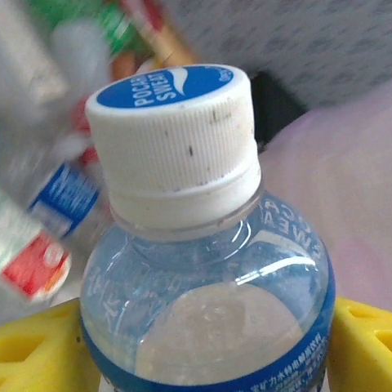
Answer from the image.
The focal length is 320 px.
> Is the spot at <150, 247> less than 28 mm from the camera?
No.
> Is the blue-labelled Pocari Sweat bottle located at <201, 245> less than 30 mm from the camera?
No.
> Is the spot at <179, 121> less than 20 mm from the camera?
No.
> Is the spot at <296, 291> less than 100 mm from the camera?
Yes.
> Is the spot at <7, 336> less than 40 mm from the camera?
No.
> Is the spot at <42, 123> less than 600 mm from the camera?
Yes.
